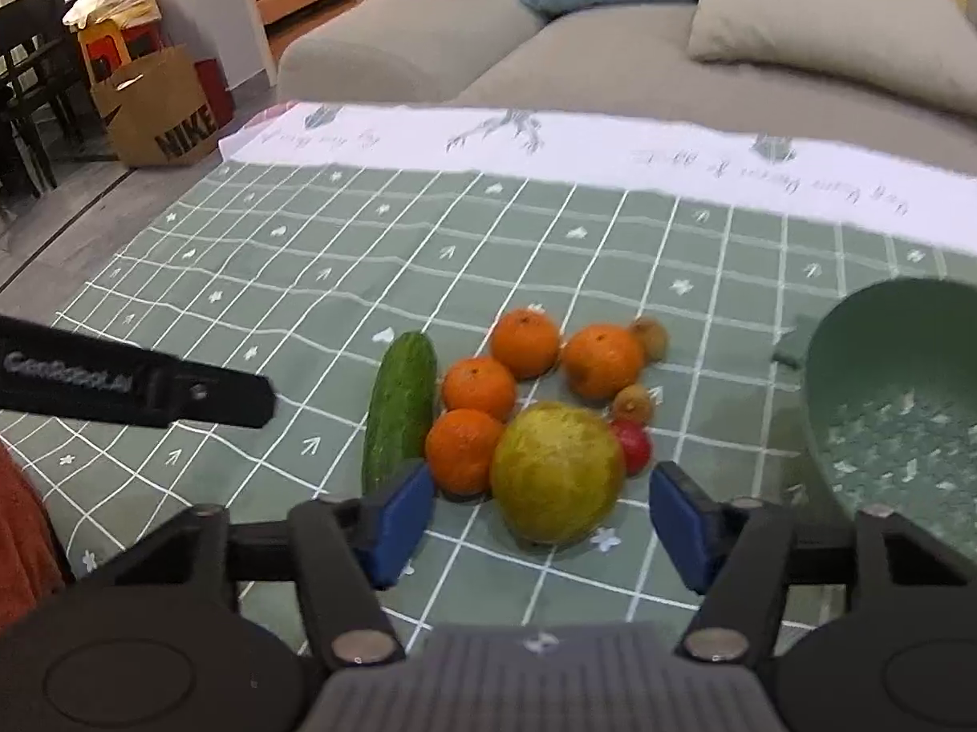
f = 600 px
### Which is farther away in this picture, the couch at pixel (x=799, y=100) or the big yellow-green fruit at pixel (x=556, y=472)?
The couch.

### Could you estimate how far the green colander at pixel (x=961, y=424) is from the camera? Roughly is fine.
About 31 centimetres.

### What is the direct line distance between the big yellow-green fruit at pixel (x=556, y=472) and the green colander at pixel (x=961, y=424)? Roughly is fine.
About 26 centimetres.

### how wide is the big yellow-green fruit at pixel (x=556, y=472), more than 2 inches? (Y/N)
Y.

